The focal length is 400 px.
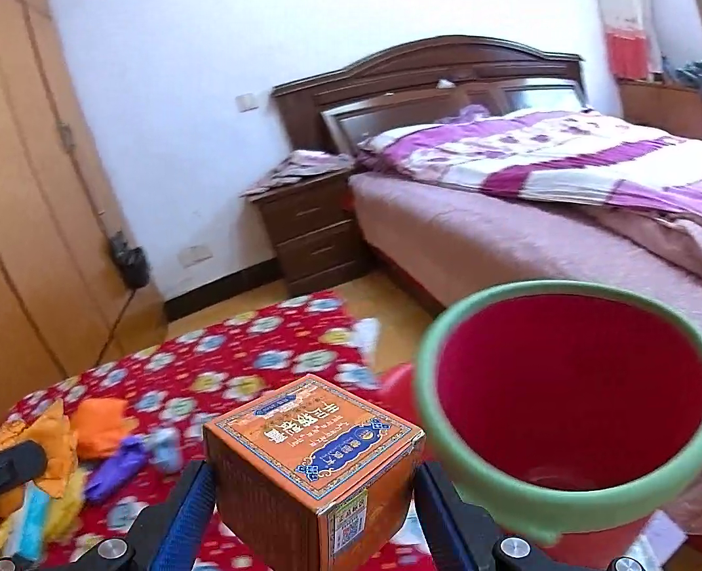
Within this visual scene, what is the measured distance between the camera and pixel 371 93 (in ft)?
6.455

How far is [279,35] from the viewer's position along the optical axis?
69.71 inches

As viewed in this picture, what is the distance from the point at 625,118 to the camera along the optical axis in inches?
97.97

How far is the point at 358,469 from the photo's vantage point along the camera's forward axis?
8.9 centimetres

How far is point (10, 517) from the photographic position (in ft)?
0.741

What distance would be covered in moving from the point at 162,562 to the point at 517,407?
41.1 cm

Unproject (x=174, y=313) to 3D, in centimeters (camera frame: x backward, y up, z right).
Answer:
(-205.8, -12.8, -96.0)

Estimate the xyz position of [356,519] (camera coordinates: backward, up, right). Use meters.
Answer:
(-0.086, -0.056, 0.002)

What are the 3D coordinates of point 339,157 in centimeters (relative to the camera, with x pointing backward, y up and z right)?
(-184.6, 60.8, -4.4)

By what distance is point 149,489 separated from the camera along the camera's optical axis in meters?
0.266

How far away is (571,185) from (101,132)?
198.5cm

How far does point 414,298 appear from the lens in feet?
5.050

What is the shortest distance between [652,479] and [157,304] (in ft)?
6.818

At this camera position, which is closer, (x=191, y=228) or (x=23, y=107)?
(x=23, y=107)

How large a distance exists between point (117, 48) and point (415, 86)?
1.553m

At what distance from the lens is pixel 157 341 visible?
5.583 ft

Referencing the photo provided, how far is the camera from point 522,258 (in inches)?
30.68

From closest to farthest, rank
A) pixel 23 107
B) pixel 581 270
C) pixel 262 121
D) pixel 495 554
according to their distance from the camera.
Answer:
pixel 495 554 < pixel 581 270 < pixel 23 107 < pixel 262 121

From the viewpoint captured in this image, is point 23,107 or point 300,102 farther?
point 300,102

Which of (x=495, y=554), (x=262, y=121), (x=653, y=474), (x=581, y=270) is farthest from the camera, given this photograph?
(x=262, y=121)

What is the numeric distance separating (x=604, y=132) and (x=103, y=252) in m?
2.296

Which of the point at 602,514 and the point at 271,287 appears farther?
the point at 271,287

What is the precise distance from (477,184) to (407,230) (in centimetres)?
27.9
